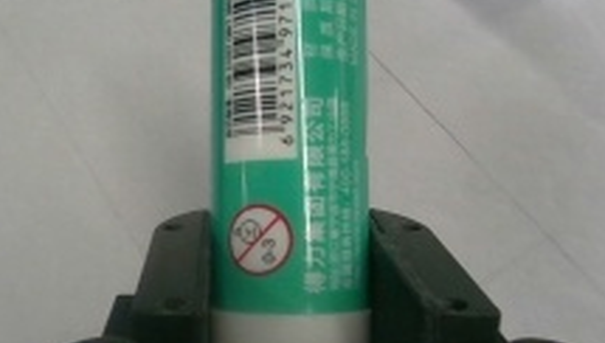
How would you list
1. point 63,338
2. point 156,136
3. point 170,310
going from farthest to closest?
point 156,136 > point 63,338 > point 170,310

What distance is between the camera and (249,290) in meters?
0.08

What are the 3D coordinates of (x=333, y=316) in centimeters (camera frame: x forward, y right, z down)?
(7.6, 0.4, 1.8)

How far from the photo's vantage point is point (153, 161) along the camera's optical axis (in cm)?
18.5

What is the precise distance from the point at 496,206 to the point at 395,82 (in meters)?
0.05

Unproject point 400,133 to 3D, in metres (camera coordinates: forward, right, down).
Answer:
(0.183, 0.028, -0.011)

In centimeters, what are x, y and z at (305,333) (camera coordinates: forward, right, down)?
(7.5, 0.0, 2.0)

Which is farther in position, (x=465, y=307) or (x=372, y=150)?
(x=372, y=150)

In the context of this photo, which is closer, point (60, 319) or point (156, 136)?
point (60, 319)

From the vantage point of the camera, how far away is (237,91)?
7.9 cm

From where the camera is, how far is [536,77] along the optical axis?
7.42 inches

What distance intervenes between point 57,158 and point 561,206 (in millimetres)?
148

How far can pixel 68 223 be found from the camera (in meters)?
0.18

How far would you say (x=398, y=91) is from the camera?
0.622ft

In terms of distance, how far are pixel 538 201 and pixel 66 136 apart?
5.58 inches

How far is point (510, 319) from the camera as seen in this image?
159 millimetres

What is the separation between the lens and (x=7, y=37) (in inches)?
8.27

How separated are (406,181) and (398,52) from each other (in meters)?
0.04

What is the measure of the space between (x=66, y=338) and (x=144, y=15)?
0.11 meters

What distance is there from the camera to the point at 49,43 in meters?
0.21

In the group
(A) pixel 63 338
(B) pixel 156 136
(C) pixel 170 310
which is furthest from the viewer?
(B) pixel 156 136

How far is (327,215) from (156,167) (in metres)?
0.12
